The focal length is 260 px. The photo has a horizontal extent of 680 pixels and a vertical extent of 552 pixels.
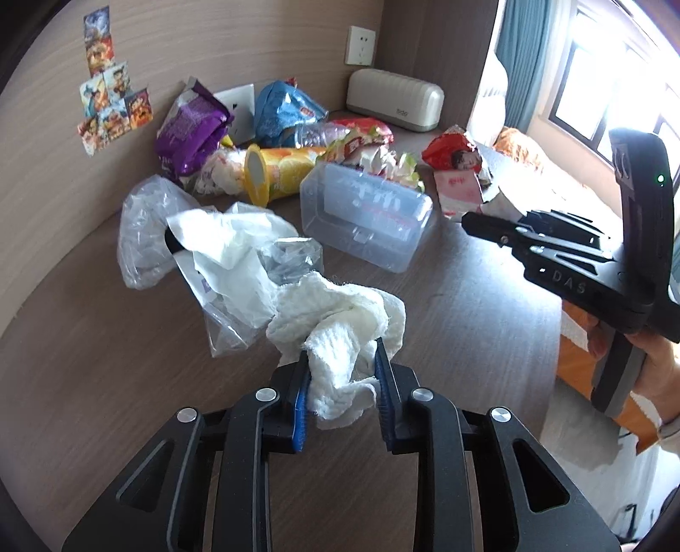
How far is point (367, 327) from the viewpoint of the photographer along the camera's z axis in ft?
0.328

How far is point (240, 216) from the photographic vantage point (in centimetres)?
12.8

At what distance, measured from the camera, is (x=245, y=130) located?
0.945ft

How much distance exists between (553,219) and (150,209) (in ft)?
0.995

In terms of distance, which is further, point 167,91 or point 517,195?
point 517,195

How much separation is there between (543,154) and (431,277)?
1.891 meters

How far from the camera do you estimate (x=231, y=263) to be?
0.117 m

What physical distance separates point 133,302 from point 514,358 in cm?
27.1

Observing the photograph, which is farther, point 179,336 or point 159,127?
point 159,127

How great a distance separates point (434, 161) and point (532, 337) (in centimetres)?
21.5

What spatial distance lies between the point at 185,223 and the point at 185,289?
74 mm

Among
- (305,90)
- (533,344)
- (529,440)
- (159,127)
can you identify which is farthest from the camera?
(305,90)

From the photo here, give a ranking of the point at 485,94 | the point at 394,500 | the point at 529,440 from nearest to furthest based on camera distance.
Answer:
the point at 529,440 → the point at 394,500 → the point at 485,94

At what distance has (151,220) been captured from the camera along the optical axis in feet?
0.481

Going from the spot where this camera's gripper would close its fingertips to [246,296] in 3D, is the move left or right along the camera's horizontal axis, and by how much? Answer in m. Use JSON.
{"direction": "left", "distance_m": 0.044}

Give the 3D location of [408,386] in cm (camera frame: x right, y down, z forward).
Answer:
(2.4, 3.6, 8.5)

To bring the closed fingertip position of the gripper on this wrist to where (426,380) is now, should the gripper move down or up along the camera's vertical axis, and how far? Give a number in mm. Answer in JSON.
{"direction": "down", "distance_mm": 20}

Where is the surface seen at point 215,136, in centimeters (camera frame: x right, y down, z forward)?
(-12.1, -14.4, 20.4)

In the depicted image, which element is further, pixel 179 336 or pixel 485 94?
pixel 485 94

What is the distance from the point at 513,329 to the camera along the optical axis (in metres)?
0.161

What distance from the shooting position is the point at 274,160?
180mm

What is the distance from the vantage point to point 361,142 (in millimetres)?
169

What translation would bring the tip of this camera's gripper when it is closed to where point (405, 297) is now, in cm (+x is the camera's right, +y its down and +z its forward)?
(4.3, -2.6, 3.9)

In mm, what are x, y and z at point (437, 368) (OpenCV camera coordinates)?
(57, 49, 141)

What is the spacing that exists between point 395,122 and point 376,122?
0.151 metres

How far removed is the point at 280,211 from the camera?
0.691 feet

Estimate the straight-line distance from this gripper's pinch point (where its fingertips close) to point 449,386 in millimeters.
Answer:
68
